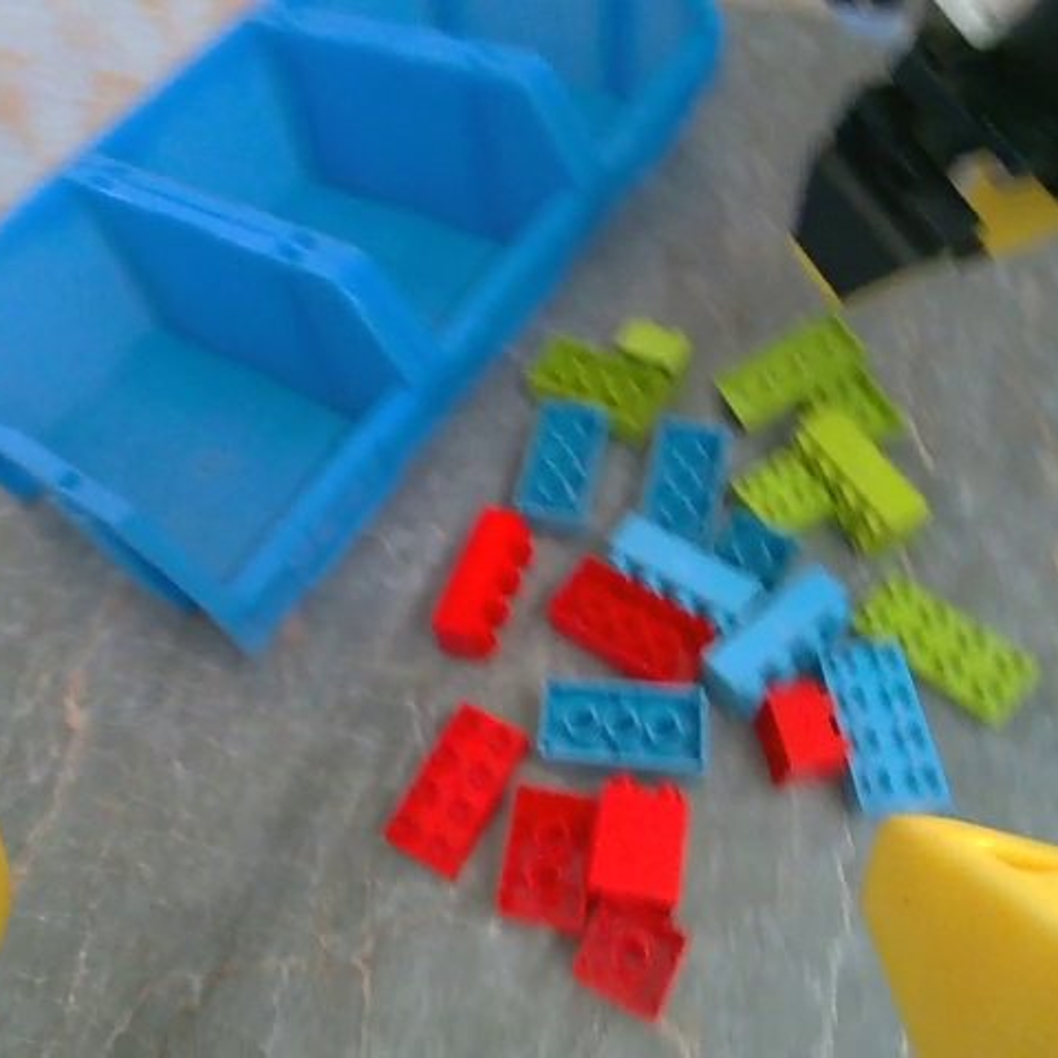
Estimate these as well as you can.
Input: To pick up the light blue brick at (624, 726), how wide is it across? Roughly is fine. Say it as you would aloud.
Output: thirty-five millimetres
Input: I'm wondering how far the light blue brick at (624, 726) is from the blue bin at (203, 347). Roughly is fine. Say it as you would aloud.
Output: three hundred forty millimetres
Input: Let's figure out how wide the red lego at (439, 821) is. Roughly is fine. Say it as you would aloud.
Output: thirty-three millimetres
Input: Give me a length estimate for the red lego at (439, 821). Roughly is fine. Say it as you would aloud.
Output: sixty-three millimetres
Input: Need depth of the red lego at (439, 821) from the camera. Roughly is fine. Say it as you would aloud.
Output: three hundred forty millimetres
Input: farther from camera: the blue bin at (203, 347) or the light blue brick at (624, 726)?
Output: the blue bin
